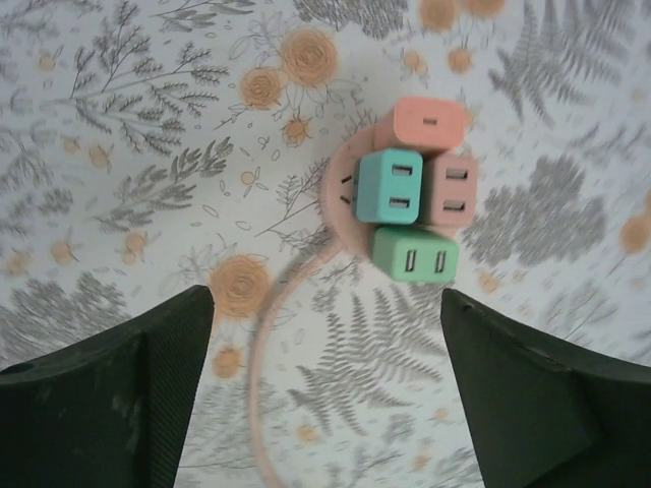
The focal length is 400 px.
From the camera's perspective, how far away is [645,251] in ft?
1.117

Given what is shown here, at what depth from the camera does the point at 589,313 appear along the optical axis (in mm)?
334

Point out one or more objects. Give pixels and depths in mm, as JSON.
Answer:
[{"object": "pink plug", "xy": [450, 190], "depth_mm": 225}, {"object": "teal plug", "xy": [389, 186], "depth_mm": 219}, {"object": "salmon plug", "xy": [427, 124], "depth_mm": 225}, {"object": "green plug", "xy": [415, 253], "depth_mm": 223}]

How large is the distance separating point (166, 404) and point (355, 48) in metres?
0.272

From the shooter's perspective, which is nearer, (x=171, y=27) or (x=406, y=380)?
(x=171, y=27)

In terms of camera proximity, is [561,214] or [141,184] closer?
[141,184]

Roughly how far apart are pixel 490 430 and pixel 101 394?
9.2cm

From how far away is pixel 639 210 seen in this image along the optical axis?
338 millimetres

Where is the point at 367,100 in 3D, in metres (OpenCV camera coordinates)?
(0.034, -0.108, 0.295)

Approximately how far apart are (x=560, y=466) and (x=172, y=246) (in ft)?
0.842

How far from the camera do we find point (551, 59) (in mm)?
318

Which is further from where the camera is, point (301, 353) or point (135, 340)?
point (301, 353)

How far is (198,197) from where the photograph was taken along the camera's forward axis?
0.279 m

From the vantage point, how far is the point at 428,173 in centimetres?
23.1

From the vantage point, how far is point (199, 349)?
135mm

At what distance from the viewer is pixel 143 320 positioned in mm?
106

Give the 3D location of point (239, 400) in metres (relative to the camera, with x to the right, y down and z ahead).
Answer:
(-0.060, 0.114, 0.290)

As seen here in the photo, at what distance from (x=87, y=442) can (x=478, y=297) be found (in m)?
0.297
